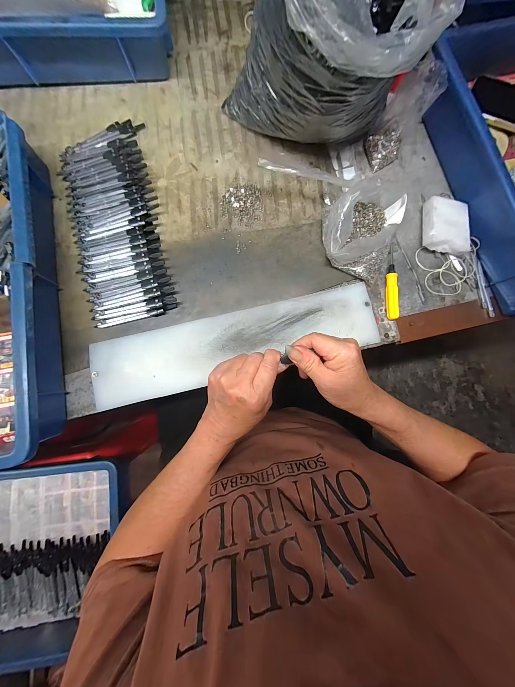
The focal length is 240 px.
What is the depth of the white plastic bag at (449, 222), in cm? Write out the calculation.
Opposite edges: (446, 197), (446, 253)
Actual size across the line of sight ≈ 8.7 cm
Apparent size = 253 − 197 = 56 px
Distance = focal length × actual size / apparent size = 240 × 8.7 / 56 = 37.3 cm
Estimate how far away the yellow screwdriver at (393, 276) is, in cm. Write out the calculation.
Opposite edges: (392, 243), (392, 320)
Actual size across the line of sight ≈ 11.8 cm
Apparent size = 320 − 243 = 77 px
Distance = focal length × actual size / apparent size = 240 × 11.8 / 77 = 36.8 cm
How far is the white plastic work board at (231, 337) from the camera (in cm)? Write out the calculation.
Opposite edges: (90, 379), (373, 311)
Actual size across the line of sight ≈ 41.2 cm
Apparent size = √((373 − 90)² + (379 − 311)²) = 291 px
Distance = focal length × actual size / apparent size = 240 × 41.2 / 291 = 34.0 cm
